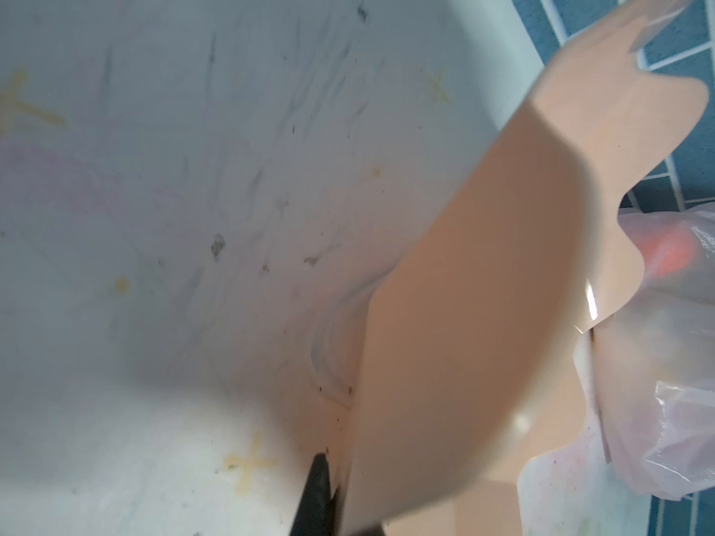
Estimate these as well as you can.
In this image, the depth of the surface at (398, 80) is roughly eighteen centimetres.
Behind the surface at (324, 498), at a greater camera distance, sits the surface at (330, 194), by eight centimetres.
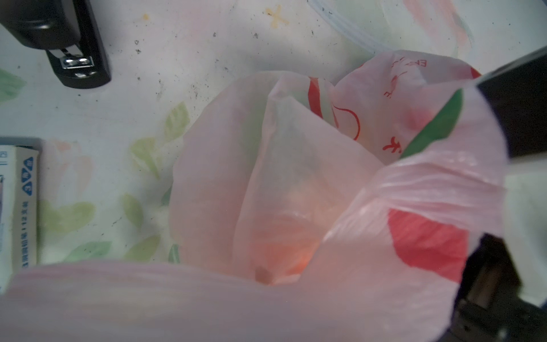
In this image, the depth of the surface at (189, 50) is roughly sixteen centimetres.
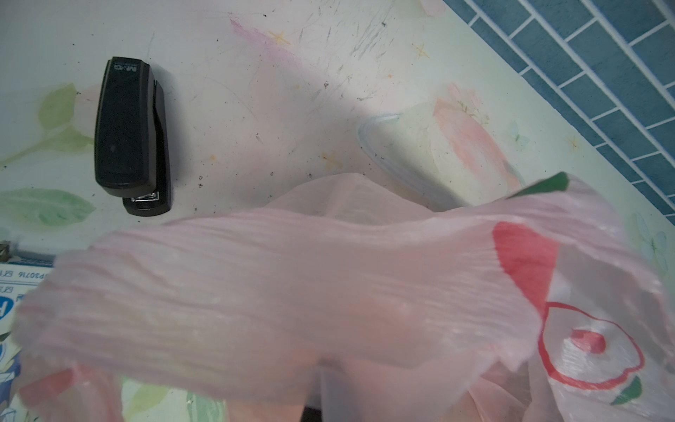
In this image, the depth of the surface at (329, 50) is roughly twenty-seven centimetres.
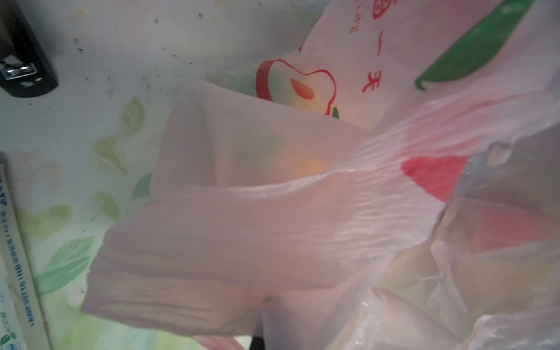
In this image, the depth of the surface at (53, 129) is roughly fifteen centimetres.
